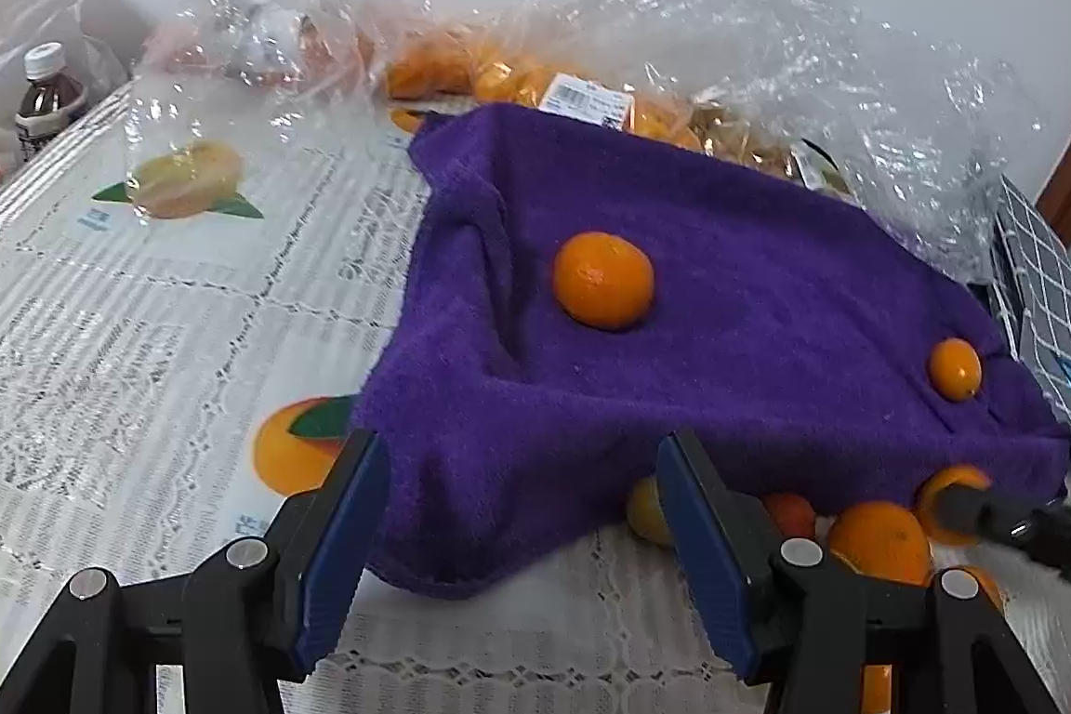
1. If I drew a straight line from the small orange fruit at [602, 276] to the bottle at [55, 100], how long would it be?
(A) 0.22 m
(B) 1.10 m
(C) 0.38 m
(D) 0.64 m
C
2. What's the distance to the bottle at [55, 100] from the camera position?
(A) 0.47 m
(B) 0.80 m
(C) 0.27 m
C
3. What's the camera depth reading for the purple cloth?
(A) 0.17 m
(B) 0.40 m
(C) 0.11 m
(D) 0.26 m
D
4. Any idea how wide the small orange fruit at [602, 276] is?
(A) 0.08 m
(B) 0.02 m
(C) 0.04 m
C
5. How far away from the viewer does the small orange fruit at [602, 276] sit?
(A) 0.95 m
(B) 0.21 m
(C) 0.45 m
B
